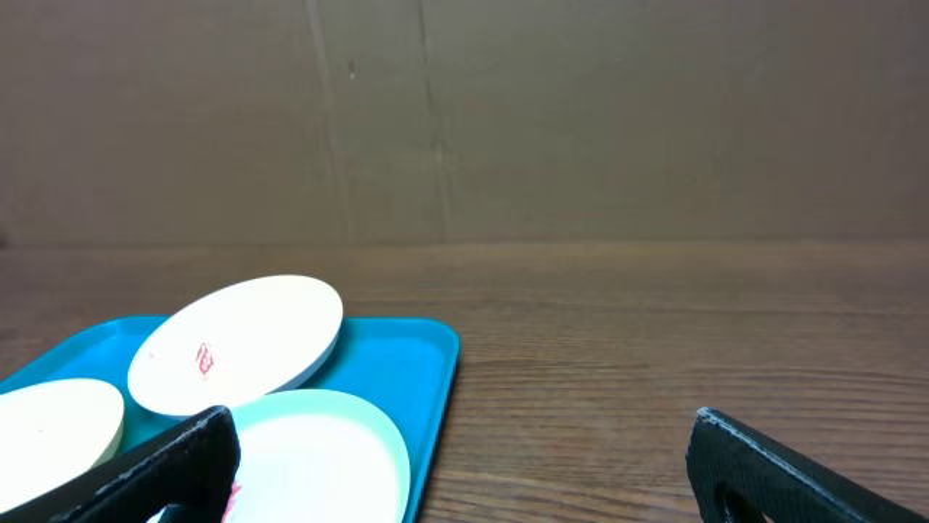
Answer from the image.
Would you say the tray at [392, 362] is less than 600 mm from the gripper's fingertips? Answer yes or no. yes
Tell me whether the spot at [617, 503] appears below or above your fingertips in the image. below
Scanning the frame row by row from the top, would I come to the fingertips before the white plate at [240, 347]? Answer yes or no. no
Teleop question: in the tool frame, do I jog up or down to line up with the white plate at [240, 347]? down
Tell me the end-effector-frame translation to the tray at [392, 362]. left by 62 mm; down by 185 mm; forward by 270 mm
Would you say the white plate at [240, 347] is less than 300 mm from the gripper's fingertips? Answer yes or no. no
